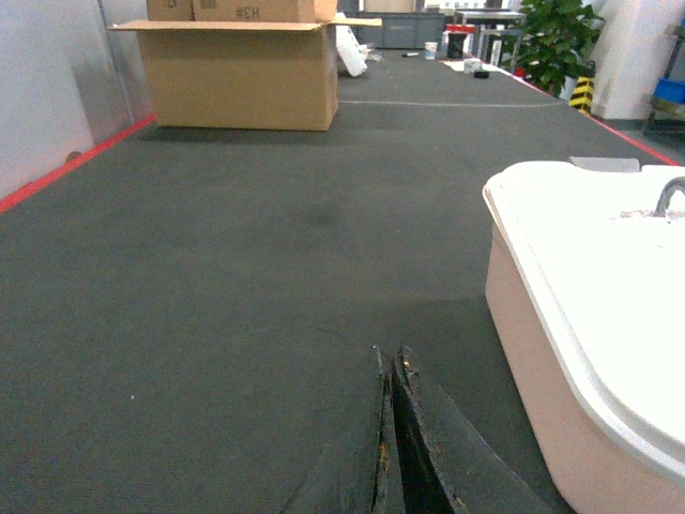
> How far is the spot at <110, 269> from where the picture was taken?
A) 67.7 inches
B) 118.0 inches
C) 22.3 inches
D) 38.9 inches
C)
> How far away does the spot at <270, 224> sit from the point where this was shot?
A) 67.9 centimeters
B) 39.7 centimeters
A)
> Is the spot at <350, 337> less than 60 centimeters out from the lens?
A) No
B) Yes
B)
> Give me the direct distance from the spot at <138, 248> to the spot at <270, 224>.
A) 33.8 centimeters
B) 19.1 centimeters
B)
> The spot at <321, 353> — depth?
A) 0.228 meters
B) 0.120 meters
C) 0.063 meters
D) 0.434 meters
D)
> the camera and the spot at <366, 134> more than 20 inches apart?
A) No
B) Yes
B)
